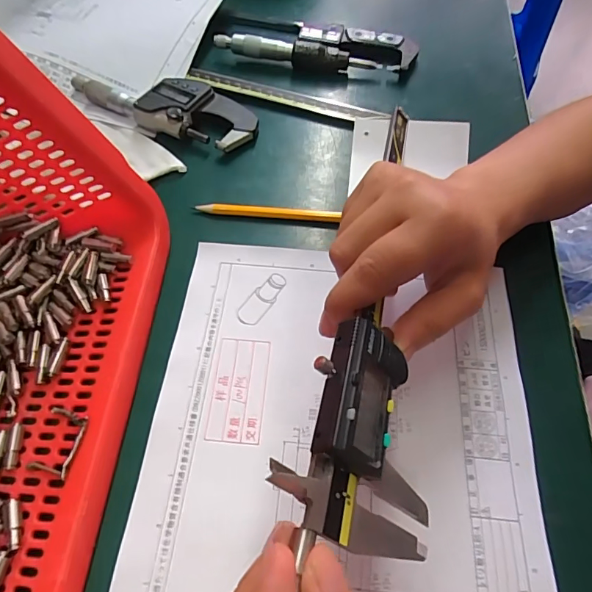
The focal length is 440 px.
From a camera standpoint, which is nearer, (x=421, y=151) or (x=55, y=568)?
(x=55, y=568)

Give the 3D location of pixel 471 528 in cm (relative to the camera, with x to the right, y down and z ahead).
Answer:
(8.8, 11.7, 22.5)

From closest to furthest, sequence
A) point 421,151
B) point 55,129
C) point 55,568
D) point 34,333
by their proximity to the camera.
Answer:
point 55,568
point 55,129
point 34,333
point 421,151

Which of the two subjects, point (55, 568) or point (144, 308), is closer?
point (55, 568)

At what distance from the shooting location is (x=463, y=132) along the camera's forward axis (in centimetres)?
33.3

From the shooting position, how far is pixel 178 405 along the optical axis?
0.256 meters

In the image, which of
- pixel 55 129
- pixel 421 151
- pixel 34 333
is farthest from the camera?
pixel 421 151

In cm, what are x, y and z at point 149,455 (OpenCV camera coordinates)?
(-8.0, 8.7, 24.5)

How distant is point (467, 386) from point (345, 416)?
129 millimetres

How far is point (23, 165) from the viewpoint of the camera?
0.818 feet

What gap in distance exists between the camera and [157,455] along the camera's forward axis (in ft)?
0.804

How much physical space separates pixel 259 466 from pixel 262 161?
0.224 metres

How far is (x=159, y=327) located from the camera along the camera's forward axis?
28.3 centimetres

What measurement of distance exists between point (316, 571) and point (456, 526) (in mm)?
122

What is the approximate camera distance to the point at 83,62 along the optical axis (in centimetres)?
37.0

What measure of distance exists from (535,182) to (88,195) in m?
0.274

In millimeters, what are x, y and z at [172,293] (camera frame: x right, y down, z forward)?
(-84, -2, 297)

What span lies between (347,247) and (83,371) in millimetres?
169

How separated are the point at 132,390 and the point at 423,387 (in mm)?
169

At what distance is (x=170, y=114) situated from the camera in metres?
0.333

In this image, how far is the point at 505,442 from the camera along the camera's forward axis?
0.244 m

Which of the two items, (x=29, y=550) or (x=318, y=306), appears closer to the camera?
(x=29, y=550)

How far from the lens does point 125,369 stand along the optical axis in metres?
0.254
